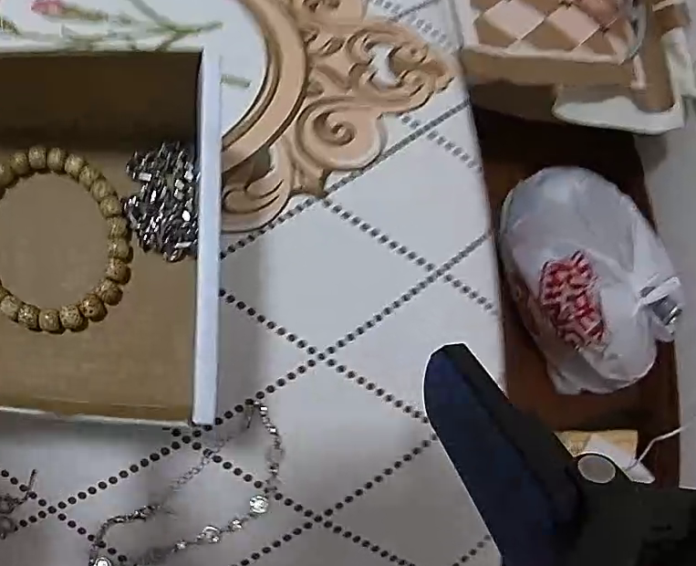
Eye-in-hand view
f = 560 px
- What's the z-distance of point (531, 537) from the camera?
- ~7.8 centimetres
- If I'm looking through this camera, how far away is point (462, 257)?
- ~25.5 centimetres
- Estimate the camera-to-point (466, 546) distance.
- ~23.1 centimetres
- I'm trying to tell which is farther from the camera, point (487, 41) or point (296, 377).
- point (487, 41)
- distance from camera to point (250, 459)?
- ~21.7 centimetres
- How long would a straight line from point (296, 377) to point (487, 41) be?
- ~49.7 centimetres
